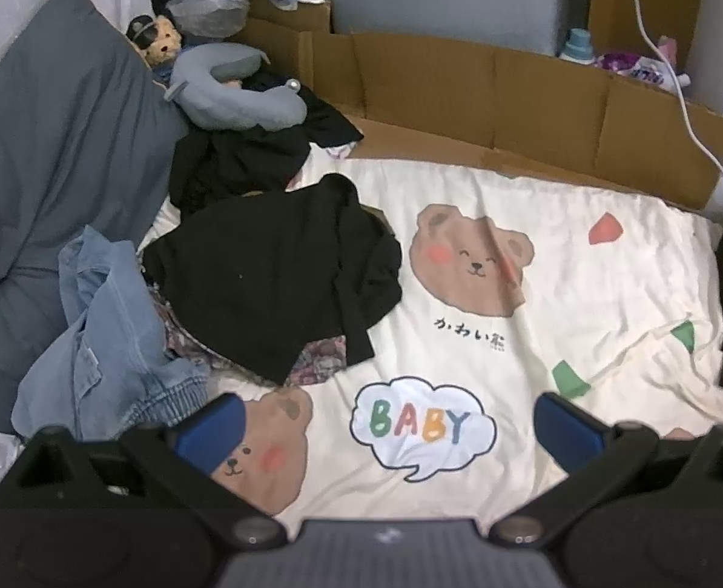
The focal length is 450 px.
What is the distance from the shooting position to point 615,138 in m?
0.653

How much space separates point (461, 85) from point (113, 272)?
2.213 feet

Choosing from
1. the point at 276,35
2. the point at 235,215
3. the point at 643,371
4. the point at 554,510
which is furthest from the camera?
the point at 276,35

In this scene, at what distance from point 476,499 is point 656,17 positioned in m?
0.995

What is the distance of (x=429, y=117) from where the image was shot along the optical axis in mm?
850

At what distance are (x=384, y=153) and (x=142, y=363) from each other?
1.966 ft

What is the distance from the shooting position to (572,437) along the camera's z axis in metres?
0.103

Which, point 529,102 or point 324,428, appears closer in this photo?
point 324,428

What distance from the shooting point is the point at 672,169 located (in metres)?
0.626

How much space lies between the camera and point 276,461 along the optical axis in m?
0.522

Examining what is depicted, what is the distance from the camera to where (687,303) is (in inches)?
21.47

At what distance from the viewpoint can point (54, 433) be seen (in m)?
0.079

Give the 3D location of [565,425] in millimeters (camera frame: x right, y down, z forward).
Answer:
(55, 36, 108)

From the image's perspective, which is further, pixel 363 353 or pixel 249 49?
pixel 249 49

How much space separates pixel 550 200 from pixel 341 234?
364mm

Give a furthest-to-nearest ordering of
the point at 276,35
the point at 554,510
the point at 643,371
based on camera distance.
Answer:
the point at 276,35, the point at 643,371, the point at 554,510

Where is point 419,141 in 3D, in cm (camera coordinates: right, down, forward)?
(11.6, -30.9, 85.5)

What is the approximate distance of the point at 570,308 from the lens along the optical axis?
0.592 meters

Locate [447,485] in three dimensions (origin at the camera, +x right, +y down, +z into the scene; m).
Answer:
(0.100, 0.229, 0.487)

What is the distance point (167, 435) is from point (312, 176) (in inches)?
28.77

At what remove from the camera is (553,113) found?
27.20 inches

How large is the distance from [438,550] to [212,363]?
576 mm

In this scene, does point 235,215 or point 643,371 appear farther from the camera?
point 235,215
